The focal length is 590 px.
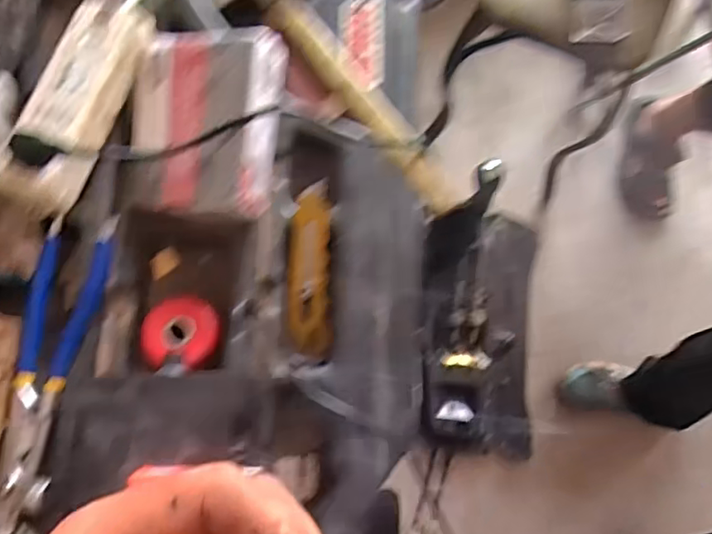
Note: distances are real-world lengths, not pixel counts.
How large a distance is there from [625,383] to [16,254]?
42.53 inches

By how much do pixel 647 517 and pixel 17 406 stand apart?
124.1cm

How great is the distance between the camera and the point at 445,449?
1222 mm

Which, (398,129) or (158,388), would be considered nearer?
(158,388)

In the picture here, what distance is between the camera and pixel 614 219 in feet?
4.286

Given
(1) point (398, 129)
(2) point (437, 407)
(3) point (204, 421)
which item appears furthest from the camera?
(2) point (437, 407)

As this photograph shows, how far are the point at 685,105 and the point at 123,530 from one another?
53.97 inches

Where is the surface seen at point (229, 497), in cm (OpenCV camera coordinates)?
(-3.4, 6.2, 15.9)

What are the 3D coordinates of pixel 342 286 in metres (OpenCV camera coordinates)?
(-0.012, 0.017, 0.512)

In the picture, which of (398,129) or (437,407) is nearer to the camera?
(398,129)

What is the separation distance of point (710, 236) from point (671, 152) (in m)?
0.190

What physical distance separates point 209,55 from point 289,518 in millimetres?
388

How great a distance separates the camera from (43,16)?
0.528m

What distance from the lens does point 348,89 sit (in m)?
0.573

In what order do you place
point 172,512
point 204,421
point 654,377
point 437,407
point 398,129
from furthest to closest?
point 437,407, point 654,377, point 398,129, point 204,421, point 172,512

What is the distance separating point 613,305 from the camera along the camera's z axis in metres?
1.273

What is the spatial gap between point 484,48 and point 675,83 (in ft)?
1.807

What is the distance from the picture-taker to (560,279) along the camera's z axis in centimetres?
129.3

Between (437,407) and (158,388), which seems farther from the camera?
(437,407)

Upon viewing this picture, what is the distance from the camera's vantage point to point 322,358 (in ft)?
1.652

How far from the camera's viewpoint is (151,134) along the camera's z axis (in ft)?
1.525

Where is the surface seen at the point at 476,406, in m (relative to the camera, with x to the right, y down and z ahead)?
(0.245, 0.286, 1.243)

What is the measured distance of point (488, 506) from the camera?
123.7 cm
